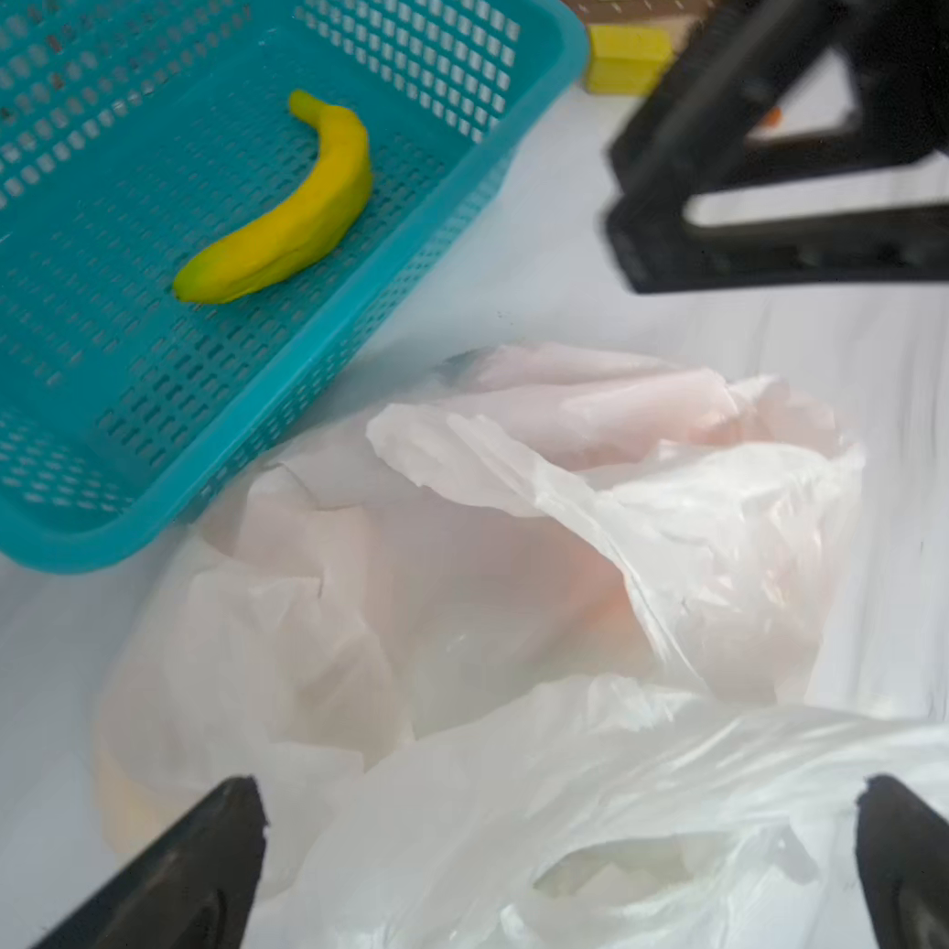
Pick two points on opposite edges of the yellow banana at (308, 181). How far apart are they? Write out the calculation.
Real size: about 13.2 cm
Opposite edges: (234, 300), (352, 112)
Size in pixels = sqrt((352 - 234)^2 + (300 - 112)^2) = 222 px
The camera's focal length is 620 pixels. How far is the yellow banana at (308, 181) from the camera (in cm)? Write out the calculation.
Distance = focal length * real size / size in pixels = 620 * 13.2 / 222 = 36.9 cm
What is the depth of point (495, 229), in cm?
41.0
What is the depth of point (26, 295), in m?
0.343
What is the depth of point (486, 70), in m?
0.374
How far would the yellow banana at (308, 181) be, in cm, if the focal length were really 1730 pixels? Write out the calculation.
Distance = focal length * real size / size in pixels = 1730 * 13.2 / 222 = 102.9 cm
